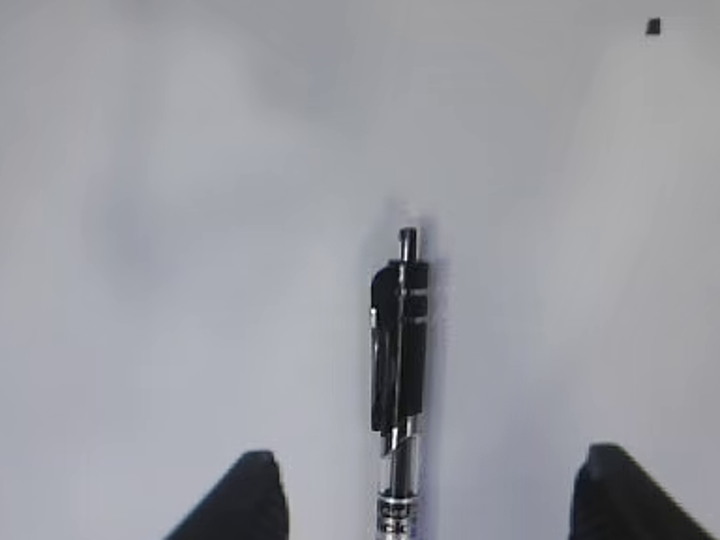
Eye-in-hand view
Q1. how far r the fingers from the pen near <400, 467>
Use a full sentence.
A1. The pen near <400, 467> is located 132 millimetres from the end effector's fingertips.

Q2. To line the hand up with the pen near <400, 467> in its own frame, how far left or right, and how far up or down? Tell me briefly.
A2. It's 4 millimetres to the left and 77 millimetres down.

